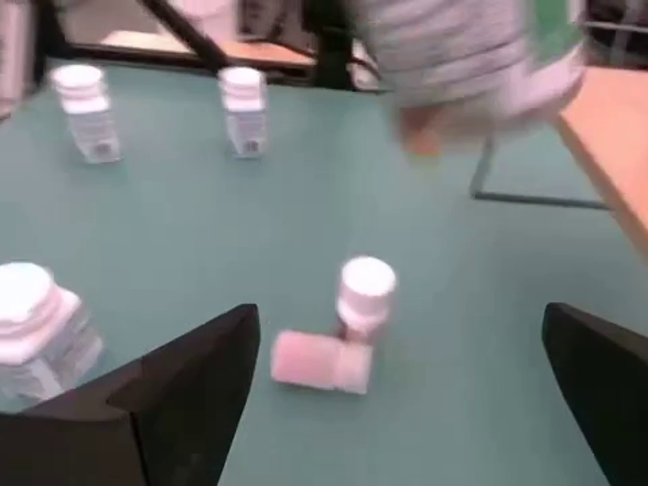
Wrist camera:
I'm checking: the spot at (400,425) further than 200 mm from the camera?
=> yes
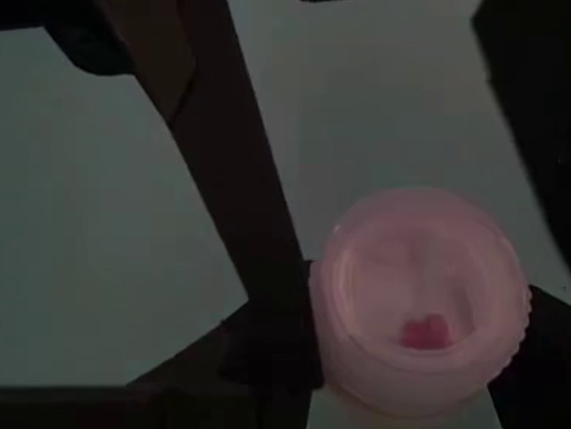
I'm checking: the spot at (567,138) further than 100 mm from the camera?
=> no
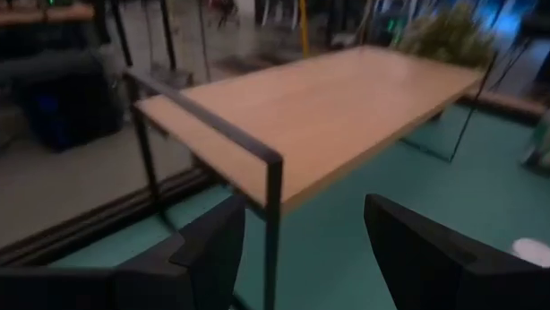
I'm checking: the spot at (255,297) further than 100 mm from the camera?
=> yes
